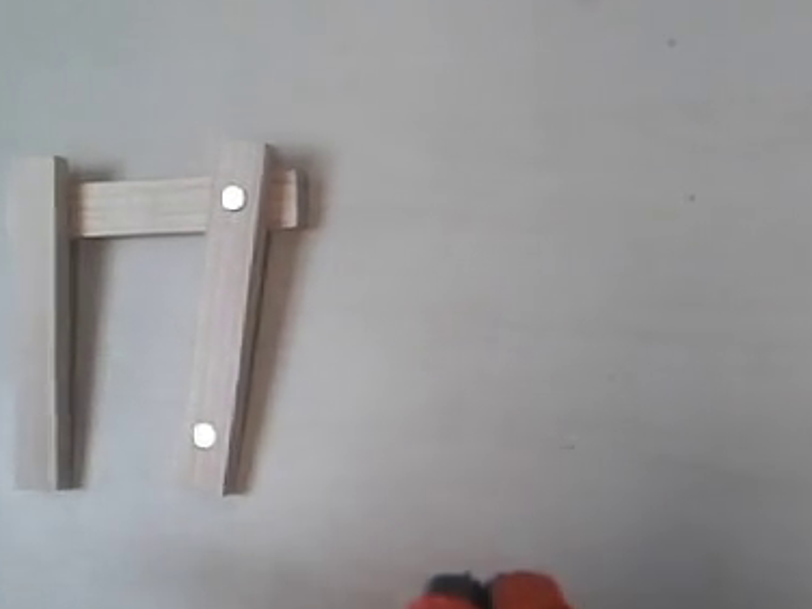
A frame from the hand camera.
What's the span of the smooth pale wooden strip at pixel (39, 210) along its longest direction? Round it. 11cm.
Can you estimate how wide the smooth pale wooden strip at pixel (39, 210) actually is? Round it. I'd estimate 2cm.
